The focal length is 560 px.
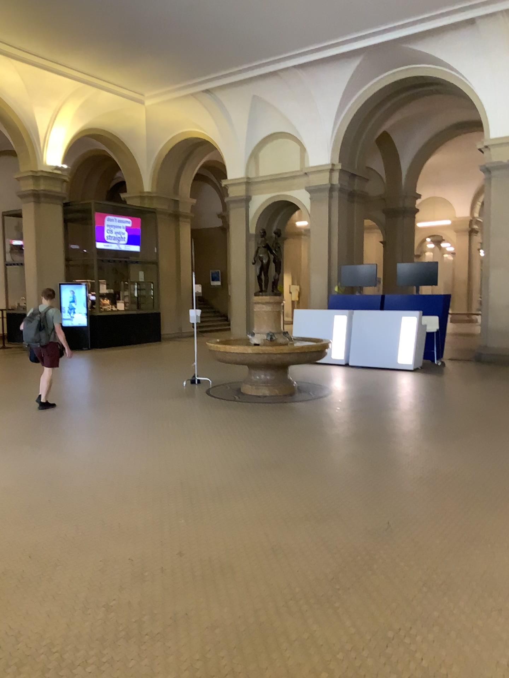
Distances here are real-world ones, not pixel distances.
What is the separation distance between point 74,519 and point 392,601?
2.17m

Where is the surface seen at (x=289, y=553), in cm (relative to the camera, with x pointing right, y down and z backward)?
(21, 133, -336)

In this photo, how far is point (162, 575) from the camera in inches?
123

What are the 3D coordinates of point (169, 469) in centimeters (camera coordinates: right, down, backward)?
(-72, 118, -484)

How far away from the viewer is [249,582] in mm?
3029

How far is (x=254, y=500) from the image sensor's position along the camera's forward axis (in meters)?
4.17

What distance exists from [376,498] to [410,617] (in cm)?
150

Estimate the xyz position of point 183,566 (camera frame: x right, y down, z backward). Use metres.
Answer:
(-0.40, 1.34, -3.20)

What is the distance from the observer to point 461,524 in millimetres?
3713

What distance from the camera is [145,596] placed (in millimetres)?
2904

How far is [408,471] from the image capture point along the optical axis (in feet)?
15.4

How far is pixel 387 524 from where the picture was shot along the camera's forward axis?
374 cm

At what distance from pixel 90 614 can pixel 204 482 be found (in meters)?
1.85

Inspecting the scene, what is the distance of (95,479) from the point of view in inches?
181

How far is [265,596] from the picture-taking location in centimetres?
290
